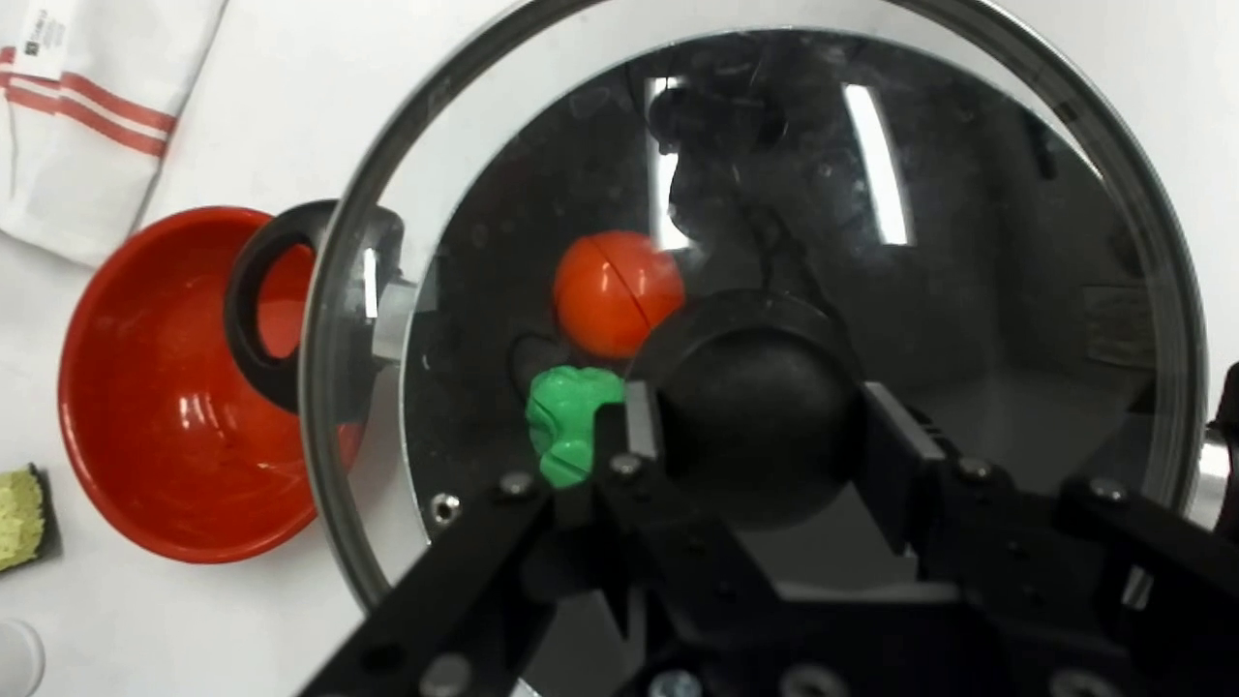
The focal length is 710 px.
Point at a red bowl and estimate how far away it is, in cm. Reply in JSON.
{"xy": [175, 388], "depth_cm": 37.1}
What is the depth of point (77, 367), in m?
0.332
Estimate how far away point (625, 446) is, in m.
0.138
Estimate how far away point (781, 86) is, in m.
0.205
